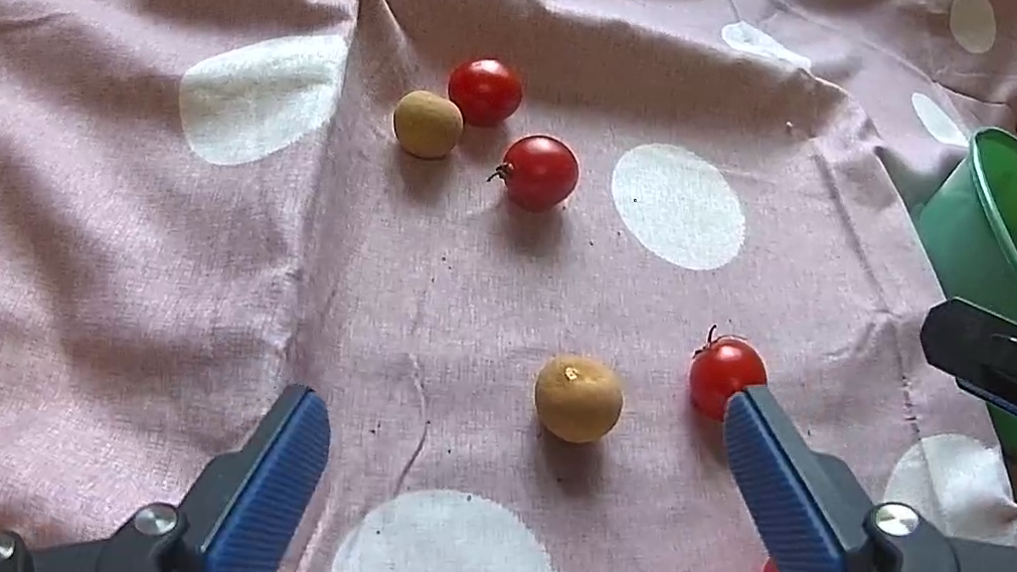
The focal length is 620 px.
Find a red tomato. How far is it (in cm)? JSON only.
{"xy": [726, 373], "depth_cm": 19.8}
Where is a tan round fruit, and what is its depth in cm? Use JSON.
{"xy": [577, 398], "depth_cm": 17.5}
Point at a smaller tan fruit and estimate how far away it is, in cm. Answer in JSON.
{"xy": [427, 125], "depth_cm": 22.6}
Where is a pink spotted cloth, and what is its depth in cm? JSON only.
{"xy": [32, 220], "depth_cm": 15.6}
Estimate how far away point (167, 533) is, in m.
0.066
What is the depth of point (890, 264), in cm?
26.0
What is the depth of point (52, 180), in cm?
16.3
